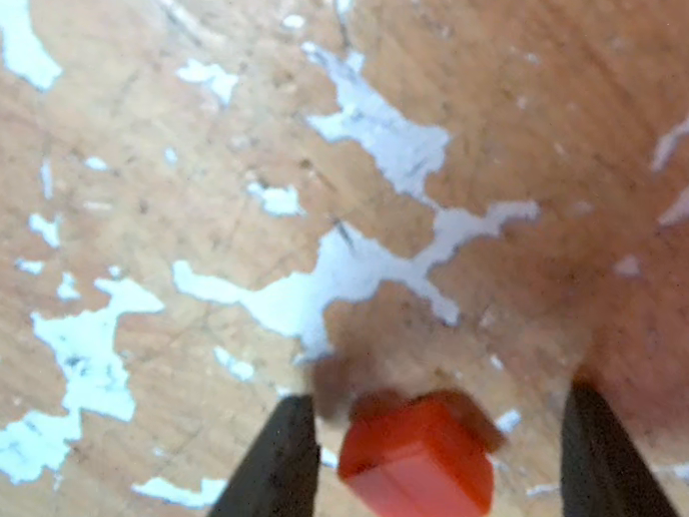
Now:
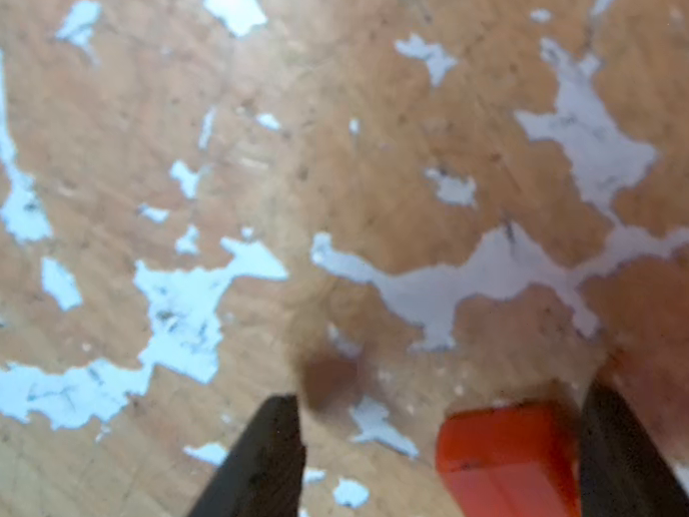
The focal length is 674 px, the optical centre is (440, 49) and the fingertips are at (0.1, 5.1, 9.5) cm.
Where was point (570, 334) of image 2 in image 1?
[435, 324]
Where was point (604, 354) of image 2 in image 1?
[474, 339]
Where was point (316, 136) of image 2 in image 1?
[142, 170]
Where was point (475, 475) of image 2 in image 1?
[372, 476]
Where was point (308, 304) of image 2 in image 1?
[191, 331]
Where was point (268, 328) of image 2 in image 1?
[165, 359]
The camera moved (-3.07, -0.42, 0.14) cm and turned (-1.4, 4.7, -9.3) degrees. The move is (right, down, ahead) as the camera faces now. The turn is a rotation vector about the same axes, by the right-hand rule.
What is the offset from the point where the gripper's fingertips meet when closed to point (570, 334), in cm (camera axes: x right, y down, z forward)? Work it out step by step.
In image 1: (435, 324)
Lens distortion: small
Without the rotation = (435, 324) rotated by (1.4, -4.7, 9.3) degrees = (337, 298)
Shift in x = 337 - 570 = -233 px
Pixels from centre = 337 - 440 = -103 px
Depth = (focal length * move right - pixels from centre * move ahead) / shift = (674 * (-3.07) - (-103) * 0.14) / (-233) = (-2069.18 - (-14.42)) / (-233) = -2054.76 / (-233) = 8.8 cm
Right of the camera ≈ 1.7 cm
Down from the camera ≈ 3.5 cm
Offset = (right, down, depth) - fingertips = (1.7, 3.5, 8.8) - (0.1, 5.1, 9.5) = (1.6, -1.6, -0.7) cm
Between the fingers? maybe
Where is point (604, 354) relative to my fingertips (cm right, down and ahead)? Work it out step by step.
In image 1: (474, 339)
Lens distortion: small
Without the rotation = (474, 339) rotated by (1.4, -4.7, 9.3) degrees = (373, 318)
Shift in x = 373 - 604 = -231 px
Pixels from centre = 373 - 440 = -67 px
Depth = (focal length * move right - pixels from centre * move ahead) / shift = (674 * (-3.07) - (-67) * 0.14) / (-231) = (-2069.18 - (-9.38)) / (-231) = -2059.8 / (-231) = 8.9 cm
Right of the camera ≈ 2.2 cm
Down from the camera ≈ 3.8 cm
Offset = (right, down, depth) - fingertips = (2.2, 3.8, 8.9) - (0.1, 5.1, 9.5) = (2.1, -1.3, -0.6) cm
Between the fingers? maybe
